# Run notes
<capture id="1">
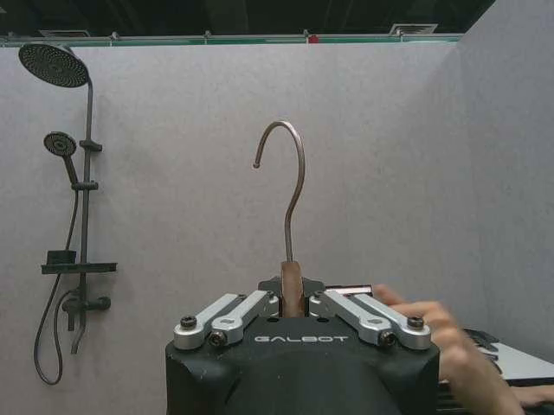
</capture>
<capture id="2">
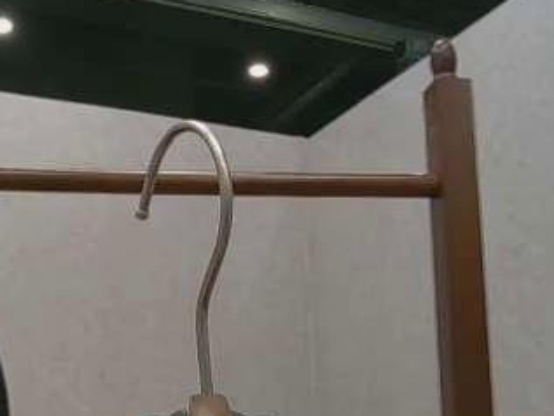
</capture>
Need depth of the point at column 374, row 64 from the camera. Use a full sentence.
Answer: Relative to the camera, the point at column 374, row 64 sits at a depth of 5.5 m.
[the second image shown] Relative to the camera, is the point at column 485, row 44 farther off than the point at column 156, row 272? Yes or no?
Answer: No.
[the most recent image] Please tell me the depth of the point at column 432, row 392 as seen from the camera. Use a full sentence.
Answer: The point at column 432, row 392 sits 1.9 m from the camera.
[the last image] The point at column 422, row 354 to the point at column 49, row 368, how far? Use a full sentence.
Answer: From the point at column 422, row 354 to the point at column 49, row 368 it is 1.2 m.
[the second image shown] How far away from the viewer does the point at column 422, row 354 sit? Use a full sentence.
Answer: The distance between the lens and the point at column 422, row 354 is 2.0 m.
